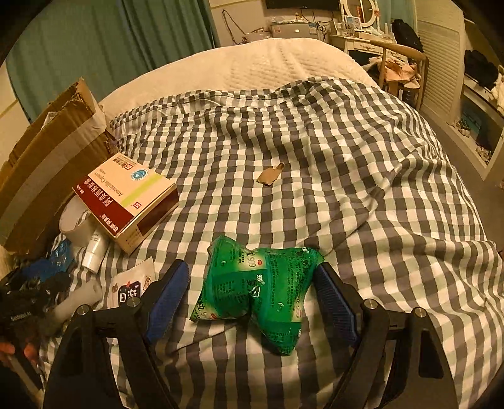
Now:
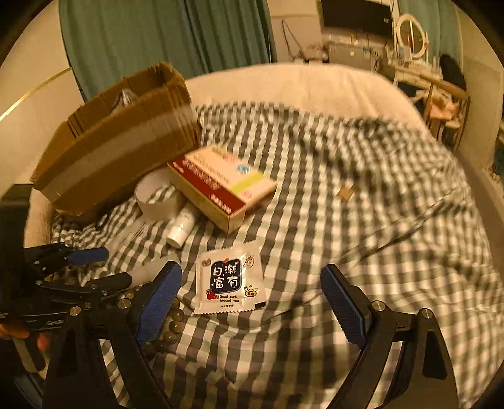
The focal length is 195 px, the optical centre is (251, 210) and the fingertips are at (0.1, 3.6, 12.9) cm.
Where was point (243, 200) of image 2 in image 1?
[131, 213]
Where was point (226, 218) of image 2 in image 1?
[115, 238]
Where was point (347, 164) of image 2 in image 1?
[270, 138]
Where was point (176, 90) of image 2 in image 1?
[75, 108]
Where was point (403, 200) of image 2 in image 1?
[348, 170]
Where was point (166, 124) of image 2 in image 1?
[75, 144]
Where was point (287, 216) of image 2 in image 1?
[192, 220]
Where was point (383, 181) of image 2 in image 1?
[319, 150]
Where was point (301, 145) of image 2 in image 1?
[218, 129]
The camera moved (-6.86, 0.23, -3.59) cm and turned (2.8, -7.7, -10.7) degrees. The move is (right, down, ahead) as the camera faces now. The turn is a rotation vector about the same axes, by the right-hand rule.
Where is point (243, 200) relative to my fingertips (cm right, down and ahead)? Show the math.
Match in image 1: (131, 213)
Lens distortion: too large to triangulate
Depth ~ 18.2 cm
Right of the camera = (x - centre x) * depth / focal length = (243 - 251) * 18.2 / 195 = -0.7 cm
Down from the camera = (y - centre y) * depth / focal length = (200 - 210) * 18.2 / 195 = -0.9 cm
Offset = (right, down, depth) - fingertips = (-0.7, -0.9, 18.2) - (0.1, 3.6, 12.9) = (-0.8, -4.5, 5.3) cm
Between the fingers? no
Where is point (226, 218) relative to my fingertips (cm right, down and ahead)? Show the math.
Match in image 1: (115, 238)
Lens distortion: too large to triangulate
Depth ~ 17.0 cm
Right of the camera = (x - centre x) * depth / focal length = (226 - 251) * 17.0 / 195 = -2.2 cm
Down from the camera = (y - centre y) * depth / focal length = (218 - 210) * 17.0 / 195 = 0.7 cm
Offset = (right, down, depth) - fingertips = (-2.2, 0.7, 17.0) - (0.1, 3.6, 12.9) = (-2.3, -2.9, 4.1) cm
Between the fingers? no
